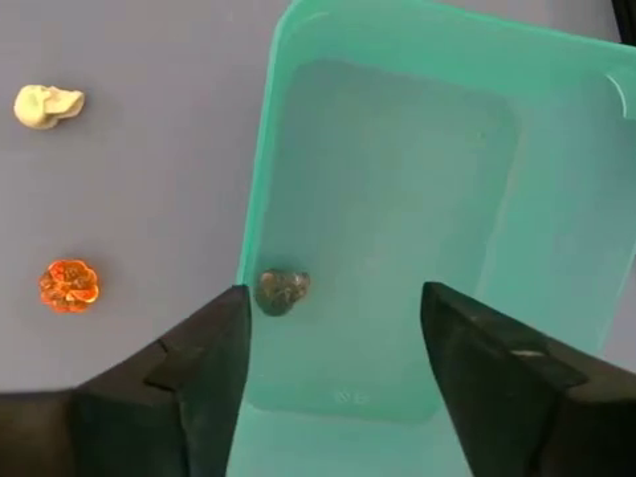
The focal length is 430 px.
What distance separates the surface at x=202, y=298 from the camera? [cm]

About 19.5 centimetres from the camera.

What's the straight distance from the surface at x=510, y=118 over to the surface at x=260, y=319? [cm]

Estimated: 14.5 centimetres.

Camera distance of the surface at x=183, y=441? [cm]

Around 6.1 centimetres.

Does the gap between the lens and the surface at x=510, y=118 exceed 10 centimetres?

yep

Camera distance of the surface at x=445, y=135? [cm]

Somewhere near 19.4 centimetres.

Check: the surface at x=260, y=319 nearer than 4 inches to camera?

nope

